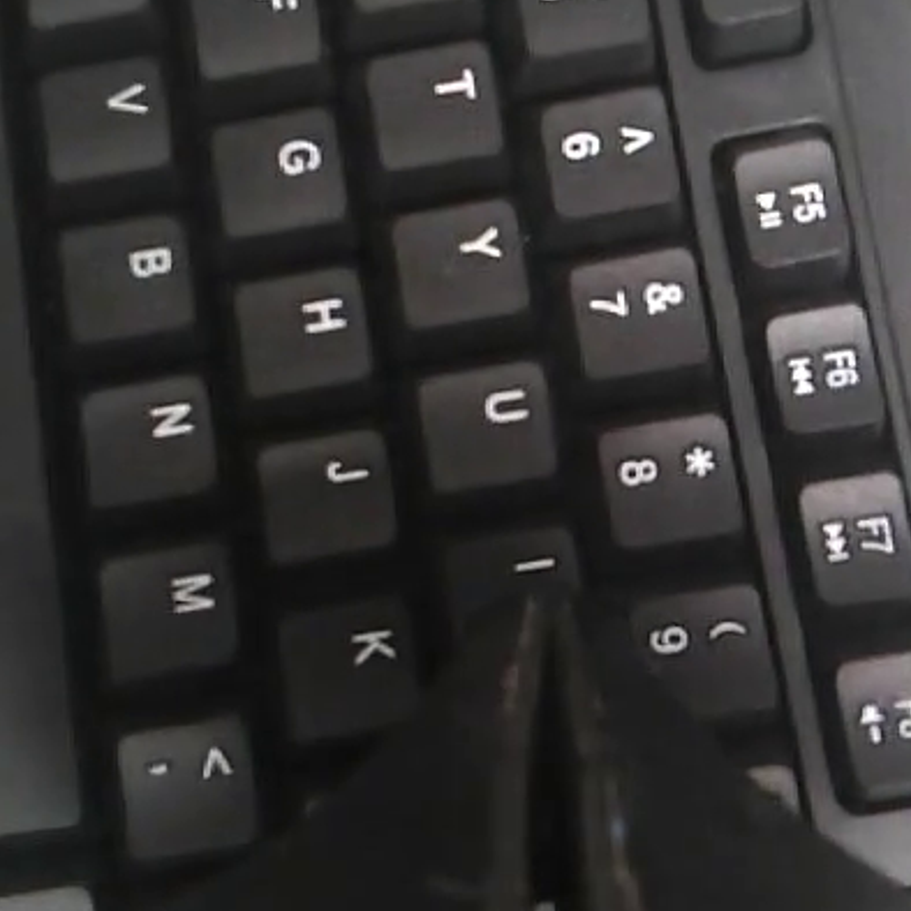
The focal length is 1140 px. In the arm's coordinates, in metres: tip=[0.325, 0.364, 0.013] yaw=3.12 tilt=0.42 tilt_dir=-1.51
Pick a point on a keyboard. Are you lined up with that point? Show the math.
Keyboard: at (375, 276)
Spot straight below the gripper: (549, 730)
Error right in the picture ≈ -0.022 m
Error up in the picture ≈ 0.052 m
Picture right, in the arm's axes = (cos(yaw), sin(yaw)) = (cos(3.12), sin(3.12)) = (-1.000, 0.022)
Picture up, in the arm's axes = (-sin(yaw), cos(yaw)) = (-0.022, -1.000)
Move = error right × picture right + error up × picture up = -0.022 × (-1.000, 0.022) + 0.052 × (-0.022, -1.000) = (0.021, -0.052) m
New position = tip + move = (0.325, 0.364) + (0.021, -0.052) = (0.346, 0.312) m
Length of the move = √(0.021² + (-0.052)²) = 0.056 m
Lined up (within 0.02 m)? 0.056 ≥ 0.02, so no
